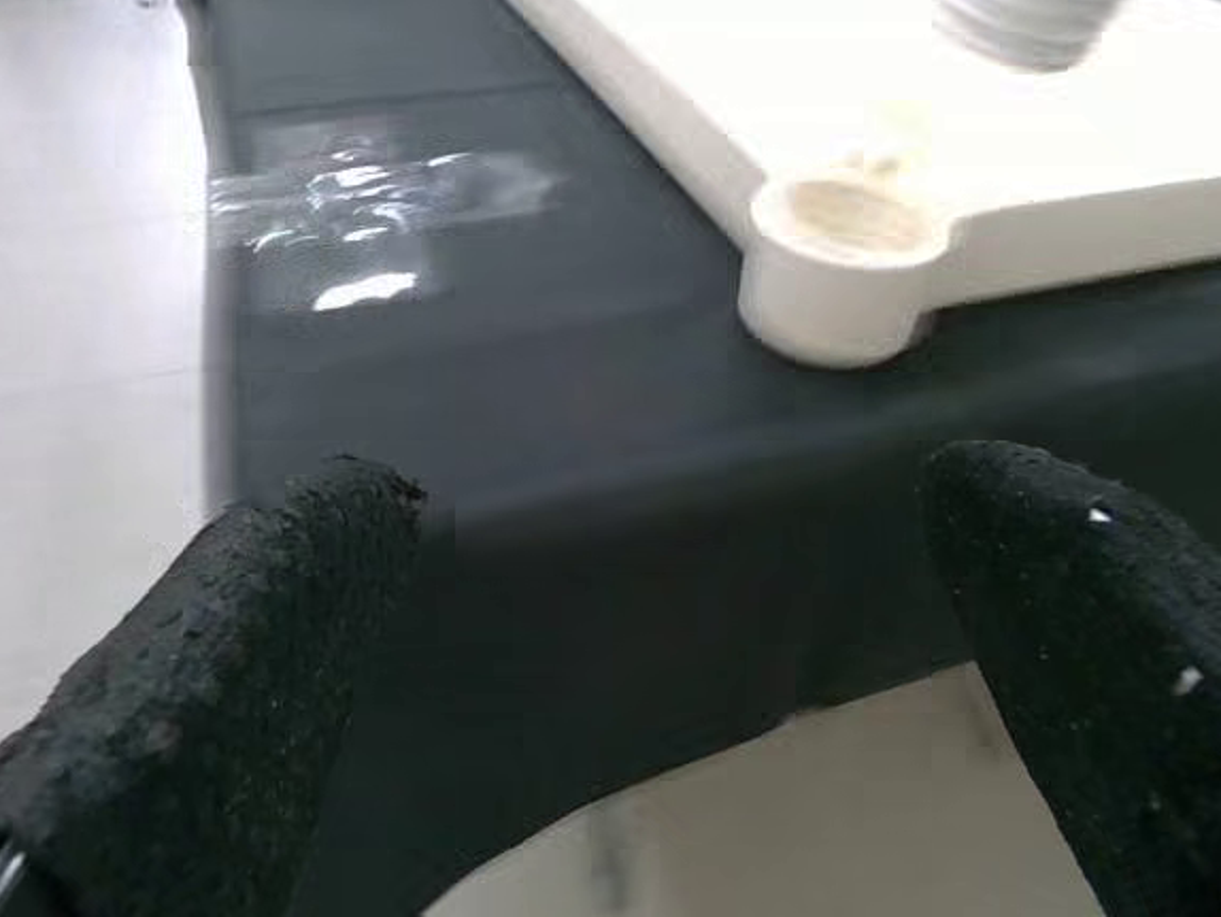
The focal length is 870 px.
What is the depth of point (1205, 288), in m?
0.311
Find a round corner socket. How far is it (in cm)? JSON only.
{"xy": [843, 252], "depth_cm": 24.9}
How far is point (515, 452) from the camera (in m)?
0.235
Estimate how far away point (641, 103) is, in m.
0.389
